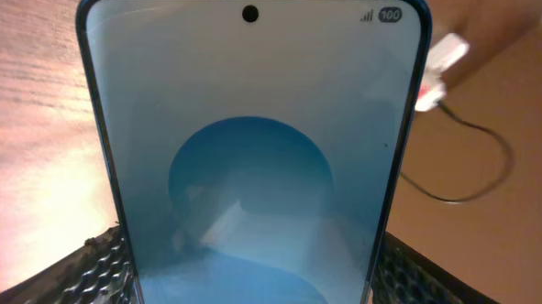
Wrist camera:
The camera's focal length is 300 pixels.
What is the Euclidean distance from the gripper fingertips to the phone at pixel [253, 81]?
5.4 centimetres
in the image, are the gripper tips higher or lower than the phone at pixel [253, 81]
lower
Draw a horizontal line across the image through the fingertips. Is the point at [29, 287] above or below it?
below
